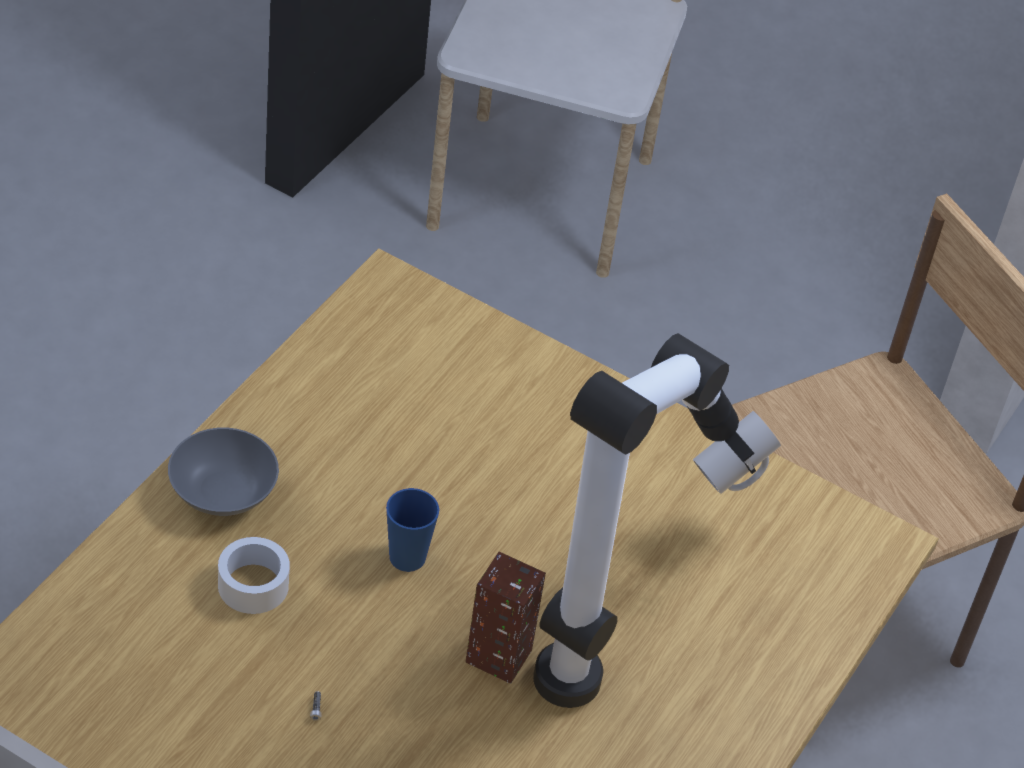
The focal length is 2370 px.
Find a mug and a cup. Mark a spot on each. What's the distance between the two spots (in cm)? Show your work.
Mug: pixel (730, 464), depth ≈ 340.9 cm
Cup: pixel (410, 527), depth ≈ 346.3 cm
Gap in the image plane ≈ 47.2 cm
Depth gap = 346.3 − 340.9 = 5.4 cm
Total distance = √(gap in the image plane² + depth gap²) = √(47.2² + 5.4²) = 47.5 cm
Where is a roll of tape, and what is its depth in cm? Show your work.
Location: (253, 556)
Edges: (254, 537), (254, 613)
Apparent size = 613 − 537 = 76 px
True size ≈ 11.1 cm
Distance = focal length × true size ÷ apparent size = 2370 × 11.1 ÷ 76 = 346.1 cm
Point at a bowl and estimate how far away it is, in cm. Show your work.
Location: (223, 471)
Edges: (168, 472), (278, 472)
Apparent size = 278 − 168 = 110 px
True size ≈ 16.1 cm
Distance = focal length × true size ÷ apparent size = 2370 × 16.1 ÷ 110 = 346.9 cm
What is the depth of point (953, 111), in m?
5.526
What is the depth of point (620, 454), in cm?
293.3
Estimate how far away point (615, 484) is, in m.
2.979
